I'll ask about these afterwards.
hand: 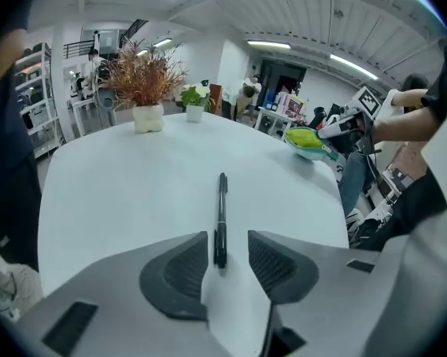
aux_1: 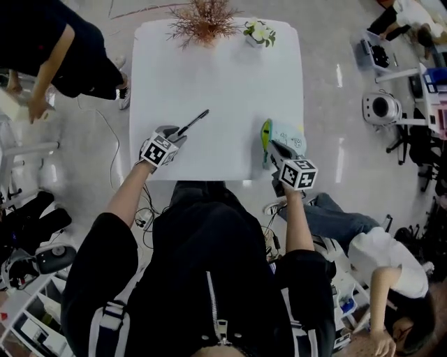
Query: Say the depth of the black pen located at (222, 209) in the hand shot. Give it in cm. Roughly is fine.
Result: 16 centimetres
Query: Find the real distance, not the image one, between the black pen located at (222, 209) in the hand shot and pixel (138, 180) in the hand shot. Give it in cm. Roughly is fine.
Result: 14 centimetres
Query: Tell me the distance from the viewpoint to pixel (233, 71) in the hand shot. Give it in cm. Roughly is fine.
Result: 283 centimetres
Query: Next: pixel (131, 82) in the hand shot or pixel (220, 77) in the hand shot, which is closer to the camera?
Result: pixel (131, 82) in the hand shot
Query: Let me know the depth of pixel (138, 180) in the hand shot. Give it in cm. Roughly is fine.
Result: 17 centimetres
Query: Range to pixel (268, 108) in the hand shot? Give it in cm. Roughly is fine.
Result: 156 centimetres
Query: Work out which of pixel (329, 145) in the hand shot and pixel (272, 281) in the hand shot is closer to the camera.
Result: pixel (272, 281) in the hand shot
